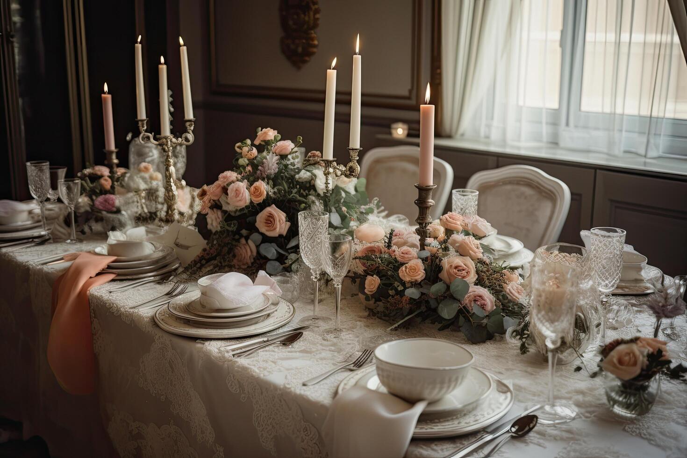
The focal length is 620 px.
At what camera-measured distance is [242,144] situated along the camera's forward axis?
64.6 inches

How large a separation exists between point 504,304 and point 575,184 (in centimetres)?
166

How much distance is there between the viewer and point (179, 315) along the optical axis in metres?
1.26

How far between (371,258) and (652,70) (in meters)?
1.93

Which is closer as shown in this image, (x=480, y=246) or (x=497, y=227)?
(x=480, y=246)

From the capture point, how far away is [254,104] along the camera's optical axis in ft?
14.1

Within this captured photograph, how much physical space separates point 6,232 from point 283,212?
0.97 metres

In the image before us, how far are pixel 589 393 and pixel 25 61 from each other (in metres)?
3.75

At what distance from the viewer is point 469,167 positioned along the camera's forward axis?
10.1 ft

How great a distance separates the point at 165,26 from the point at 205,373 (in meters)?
3.52

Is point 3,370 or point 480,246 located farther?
point 3,370

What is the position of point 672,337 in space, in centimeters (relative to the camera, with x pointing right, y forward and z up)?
(64, 120, -21)

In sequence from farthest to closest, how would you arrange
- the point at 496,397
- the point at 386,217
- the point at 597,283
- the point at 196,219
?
1. the point at 386,217
2. the point at 196,219
3. the point at 597,283
4. the point at 496,397

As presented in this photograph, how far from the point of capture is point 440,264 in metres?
1.27

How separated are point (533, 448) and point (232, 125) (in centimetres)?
394

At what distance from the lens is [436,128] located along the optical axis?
3.38 meters

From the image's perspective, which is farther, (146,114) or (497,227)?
(146,114)

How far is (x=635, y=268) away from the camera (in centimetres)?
143

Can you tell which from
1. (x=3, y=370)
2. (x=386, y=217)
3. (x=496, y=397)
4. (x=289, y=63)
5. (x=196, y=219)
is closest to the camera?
(x=496, y=397)

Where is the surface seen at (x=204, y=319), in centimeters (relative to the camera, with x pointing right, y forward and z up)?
(-28, 123, -18)

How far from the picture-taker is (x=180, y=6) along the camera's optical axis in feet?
14.0

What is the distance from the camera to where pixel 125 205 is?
1.97m

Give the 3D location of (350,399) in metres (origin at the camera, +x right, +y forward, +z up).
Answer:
(0.01, 0.90, -0.25)
